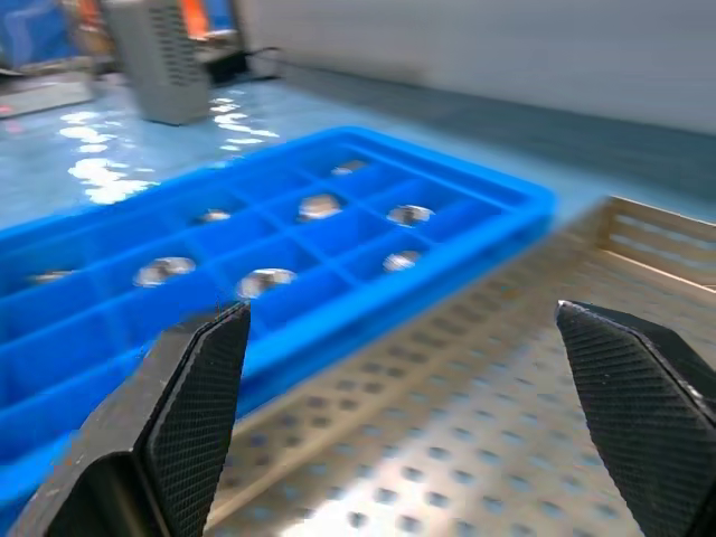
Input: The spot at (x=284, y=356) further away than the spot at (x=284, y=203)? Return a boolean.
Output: False
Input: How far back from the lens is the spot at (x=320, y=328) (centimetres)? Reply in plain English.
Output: Measured from the camera, the spot at (x=320, y=328) is 18.2 cm away.
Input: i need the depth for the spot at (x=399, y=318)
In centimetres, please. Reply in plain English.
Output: Looking through the camera, the spot at (x=399, y=318) is about 20.5 cm away.
